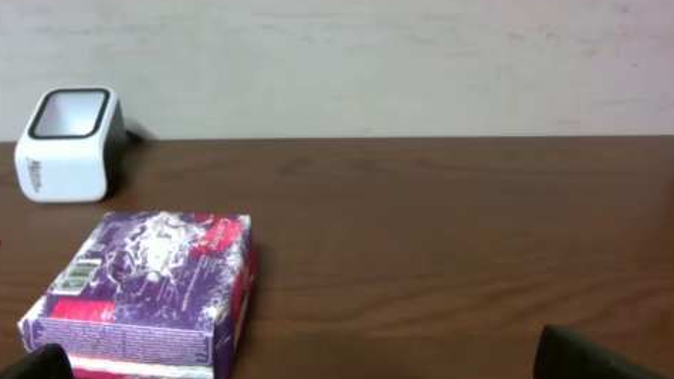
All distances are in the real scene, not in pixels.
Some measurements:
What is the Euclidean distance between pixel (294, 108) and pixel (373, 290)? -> 0.303 metres
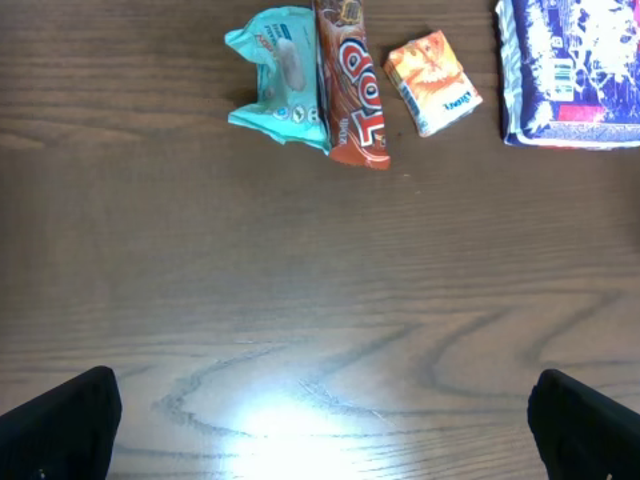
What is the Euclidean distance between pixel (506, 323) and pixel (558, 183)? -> 0.135 metres
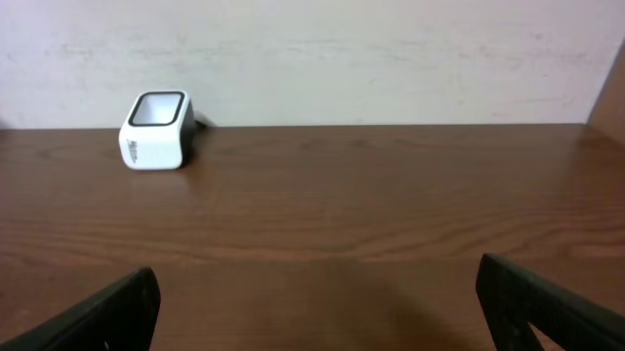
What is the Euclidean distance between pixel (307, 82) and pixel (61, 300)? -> 0.451 metres
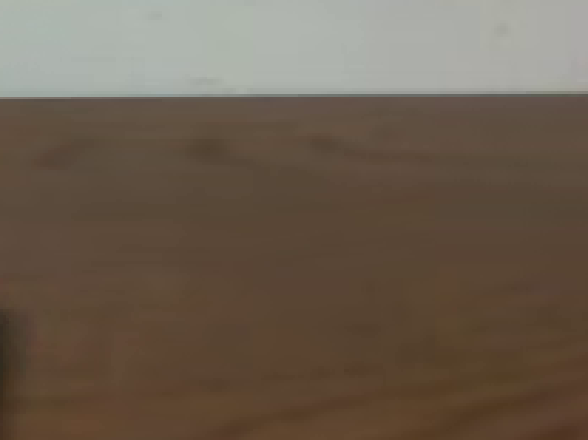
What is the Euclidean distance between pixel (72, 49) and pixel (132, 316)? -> 0.243 metres
